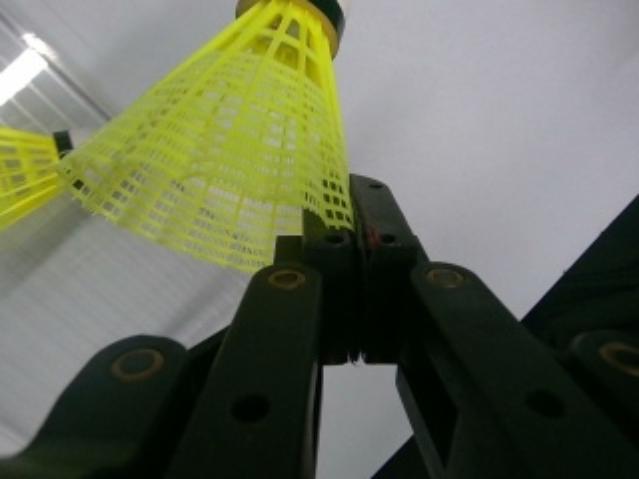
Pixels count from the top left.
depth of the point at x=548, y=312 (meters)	0.372
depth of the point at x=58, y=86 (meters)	0.196
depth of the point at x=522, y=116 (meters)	0.259
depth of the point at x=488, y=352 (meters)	0.060
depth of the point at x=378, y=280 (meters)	0.085
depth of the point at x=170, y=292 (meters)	0.221
